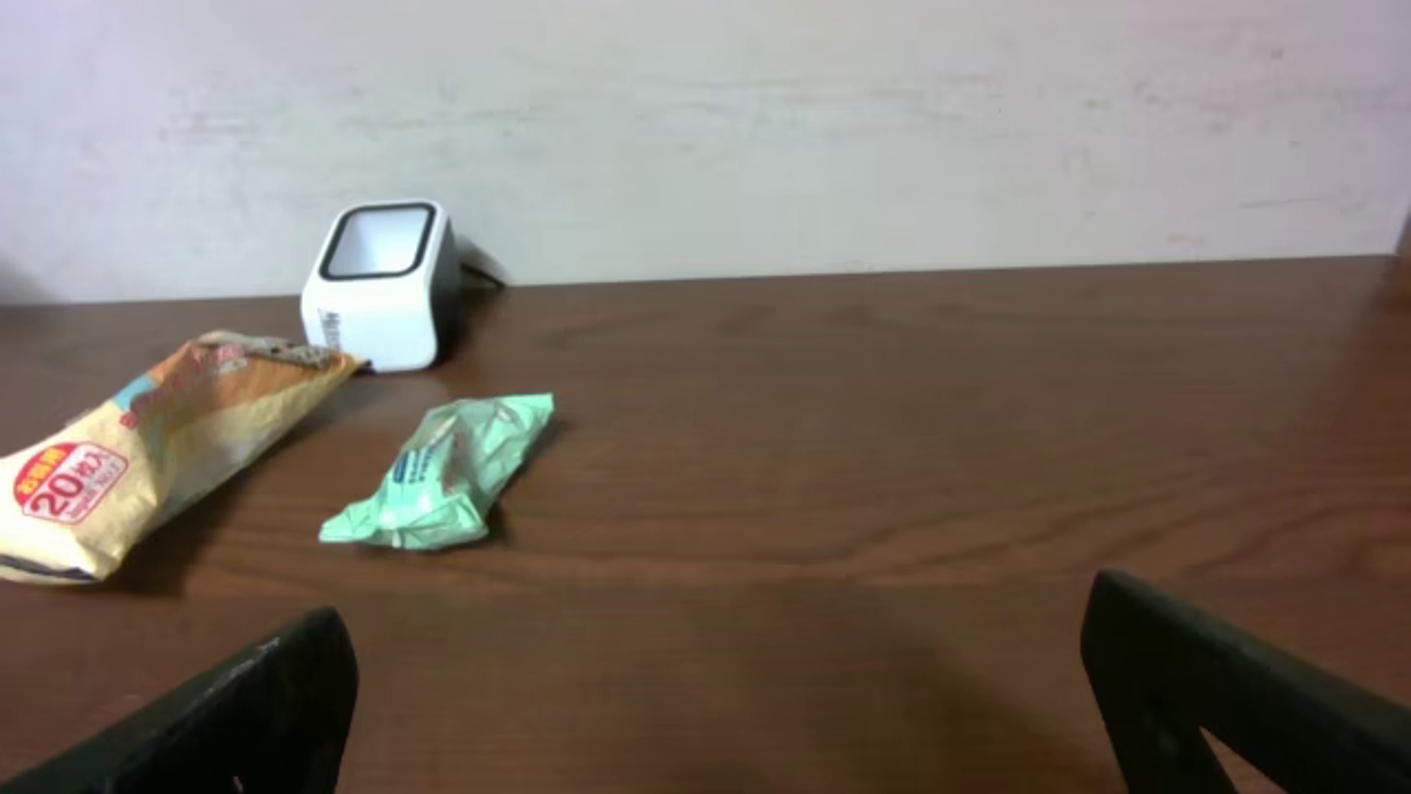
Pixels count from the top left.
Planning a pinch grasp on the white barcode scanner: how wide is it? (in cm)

approx. 10.3 centimeters

